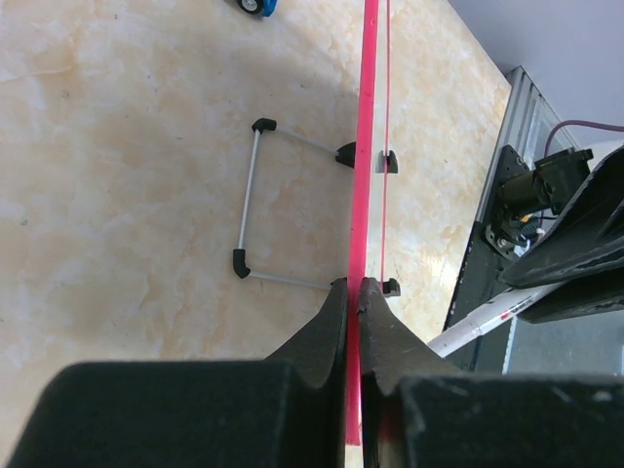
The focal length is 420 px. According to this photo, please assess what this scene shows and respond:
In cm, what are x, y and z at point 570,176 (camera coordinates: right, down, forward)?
(33.4, -7.4, 51.0)

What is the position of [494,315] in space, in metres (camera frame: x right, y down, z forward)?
(0.071, 0.032, 0.157)

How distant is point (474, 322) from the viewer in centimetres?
15.8

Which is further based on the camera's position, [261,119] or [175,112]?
[261,119]

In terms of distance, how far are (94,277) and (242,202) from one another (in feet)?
0.438

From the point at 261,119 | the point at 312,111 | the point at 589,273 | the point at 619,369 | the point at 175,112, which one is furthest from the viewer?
the point at 619,369

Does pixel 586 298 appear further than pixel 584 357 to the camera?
No

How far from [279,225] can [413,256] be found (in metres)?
0.184

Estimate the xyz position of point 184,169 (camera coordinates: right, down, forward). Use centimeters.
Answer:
(-10.7, -5.5, 37.0)

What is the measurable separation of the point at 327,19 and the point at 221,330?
15.02 inches

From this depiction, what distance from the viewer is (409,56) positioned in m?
0.585

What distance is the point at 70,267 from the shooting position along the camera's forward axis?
1.018 ft

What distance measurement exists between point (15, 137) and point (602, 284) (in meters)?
0.362

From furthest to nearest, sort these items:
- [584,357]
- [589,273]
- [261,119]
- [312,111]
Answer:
[584,357]
[312,111]
[261,119]
[589,273]

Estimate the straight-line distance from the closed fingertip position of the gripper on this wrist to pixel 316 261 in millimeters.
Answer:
274

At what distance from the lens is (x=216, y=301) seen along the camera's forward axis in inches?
14.20

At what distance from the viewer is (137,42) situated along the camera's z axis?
373mm

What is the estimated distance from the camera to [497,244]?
59.2 centimetres

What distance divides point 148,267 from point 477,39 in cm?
73.4

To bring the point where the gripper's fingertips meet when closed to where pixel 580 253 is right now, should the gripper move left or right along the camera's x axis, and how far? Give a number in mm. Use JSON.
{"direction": "right", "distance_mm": 82}

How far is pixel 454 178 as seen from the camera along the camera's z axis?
0.584 meters

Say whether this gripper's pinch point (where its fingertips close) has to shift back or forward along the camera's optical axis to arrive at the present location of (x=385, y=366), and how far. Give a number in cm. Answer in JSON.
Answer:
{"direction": "back", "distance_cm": 7.4}

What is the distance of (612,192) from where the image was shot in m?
0.164

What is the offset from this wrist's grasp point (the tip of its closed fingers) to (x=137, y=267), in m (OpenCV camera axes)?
(-0.147, 0.006, 0.185)

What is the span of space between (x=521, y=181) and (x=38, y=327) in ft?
1.911

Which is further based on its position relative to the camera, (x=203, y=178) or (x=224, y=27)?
(x=224, y=27)

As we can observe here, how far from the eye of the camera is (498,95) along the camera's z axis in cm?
71.0
